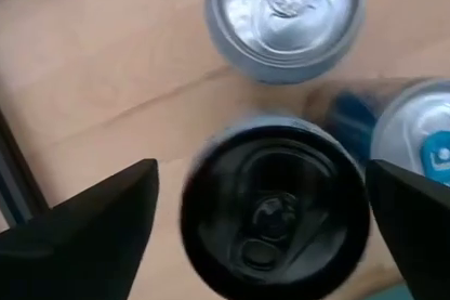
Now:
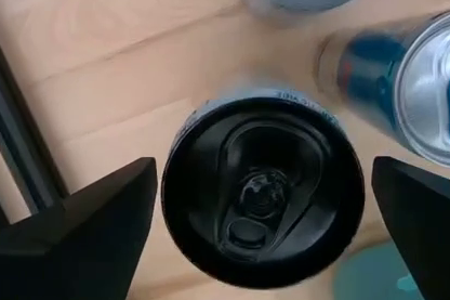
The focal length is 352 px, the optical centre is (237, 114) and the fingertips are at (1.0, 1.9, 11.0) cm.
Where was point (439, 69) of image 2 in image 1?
[410, 135]
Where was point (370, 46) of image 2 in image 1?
[350, 107]
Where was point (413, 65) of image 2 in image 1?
[386, 133]
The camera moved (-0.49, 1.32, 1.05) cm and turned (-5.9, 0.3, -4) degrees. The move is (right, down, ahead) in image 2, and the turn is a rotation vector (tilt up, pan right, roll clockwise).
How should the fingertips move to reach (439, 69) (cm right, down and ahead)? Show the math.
In image 1: (410, 135)
Lens distortion: small
Without the rotation = (410, 135) rotated by (5.9, -0.3, 4) degrees = (407, 111)
Shift in y = 111 - 69 = 42 px
Pixels from centre = 111 - 114 = -3 px
Depth = (focal length · move down - pixels from centre · move ahead) / shift = (352 · 1.32 - (-3) · 1.05) / 42 = (464.64 - (-3.15)) / 42 = 467.79 / 42 = 11.1 cm
Right of the camera = (x - centre x) · depth / focal length = (439 - 237) · 11.1 / 352 = 6.4 cm
Down from the camera = (y - centre y) · depth / focal length = (69 - 114) · 11.1 / 352 = -1.4 cm
Offset = (right, down, depth) - fingertips = (6.4, -1.4, 11.1) - (1.0, 1.9, 11.0) = (5.4, -3.3, 0.1) cm
Is that point where the fingertips would close? no
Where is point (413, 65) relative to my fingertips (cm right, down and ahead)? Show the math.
In image 1: (386, 133)
Lens distortion: small
Without the rotation = (386, 133) rotated by (5.9, -0.3, 4) degrees = (383, 107)
Shift in y = 107 - 65 = 42 px
Pixels from centre = 107 - 114 = -7 px
Depth = (focal length · move down - pixels from centre · move ahead) / shift = (352 · 1.32 - (-7) · 1.05) / 42 = (464.64 - (-7.35)) / 42 = 471.99 / 42 = 11.2 cm
Right of the camera = (x - centre x) · depth / focal length = (413 - 237) · 11.2 / 352 = 5.6 cm
Down from the camera = (y - centre y) · depth / focal length = (65 - 114) · 11.2 / 352 = -1.6 cm
Offset = (right, down, depth) - fingertips = (5.6, -1.6, 11.2) - (1.0, 1.9, 11.0) = (4.6, -3.5, 0.2) cm
Is that point where the fingertips would close? no
